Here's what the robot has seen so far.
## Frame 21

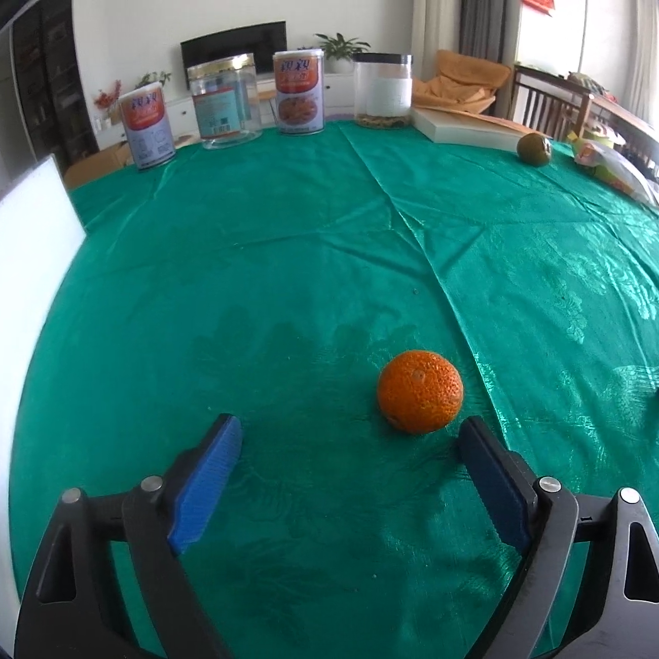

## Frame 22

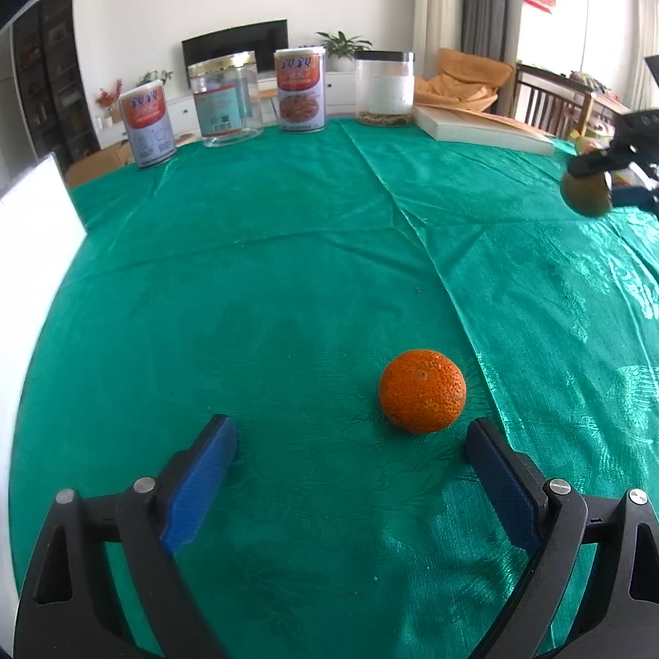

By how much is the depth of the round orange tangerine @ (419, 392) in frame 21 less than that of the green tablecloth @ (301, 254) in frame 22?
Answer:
76 millimetres.
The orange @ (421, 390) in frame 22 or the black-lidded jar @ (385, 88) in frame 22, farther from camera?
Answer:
The black-lidded jar.
